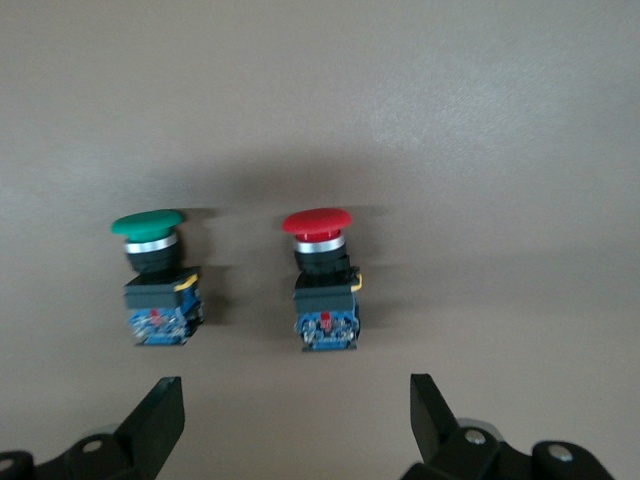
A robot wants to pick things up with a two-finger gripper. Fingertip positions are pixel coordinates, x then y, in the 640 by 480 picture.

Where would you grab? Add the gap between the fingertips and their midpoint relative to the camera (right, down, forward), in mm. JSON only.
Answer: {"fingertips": [[127, 274], [213, 273]], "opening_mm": 59, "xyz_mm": [-99, 21, 249]}

